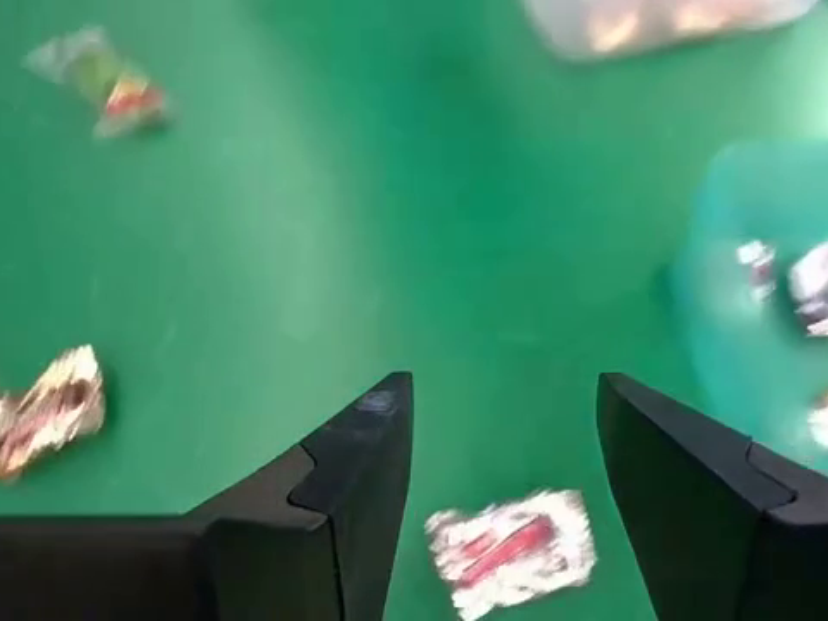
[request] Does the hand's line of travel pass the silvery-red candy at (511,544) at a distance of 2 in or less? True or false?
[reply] false
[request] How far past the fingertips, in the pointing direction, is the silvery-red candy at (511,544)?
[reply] 2.3 in
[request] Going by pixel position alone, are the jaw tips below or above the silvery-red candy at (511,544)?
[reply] above
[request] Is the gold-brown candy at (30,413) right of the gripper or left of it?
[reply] left
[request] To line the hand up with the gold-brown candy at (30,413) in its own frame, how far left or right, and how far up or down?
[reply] left 6.6 in, then down 2.0 in
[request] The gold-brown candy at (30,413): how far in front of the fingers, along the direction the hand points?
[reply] 3.1 in
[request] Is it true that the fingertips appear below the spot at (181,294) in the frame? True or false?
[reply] true
